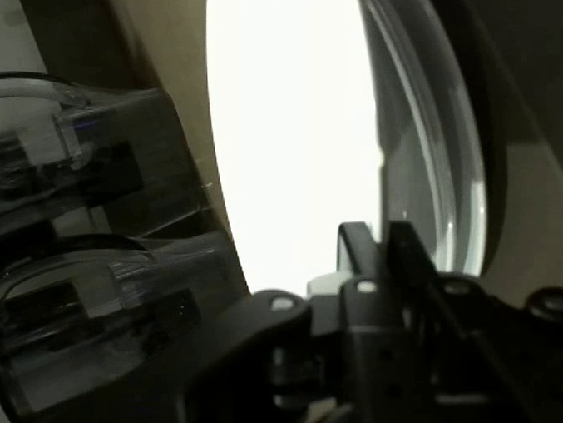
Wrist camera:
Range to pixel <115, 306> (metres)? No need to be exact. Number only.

0.61

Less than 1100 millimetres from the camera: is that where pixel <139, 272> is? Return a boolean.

true

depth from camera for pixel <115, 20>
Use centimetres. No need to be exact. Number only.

81

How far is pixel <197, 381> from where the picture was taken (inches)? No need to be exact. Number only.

4

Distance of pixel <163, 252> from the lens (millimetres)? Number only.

607

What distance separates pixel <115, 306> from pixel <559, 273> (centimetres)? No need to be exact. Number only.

49

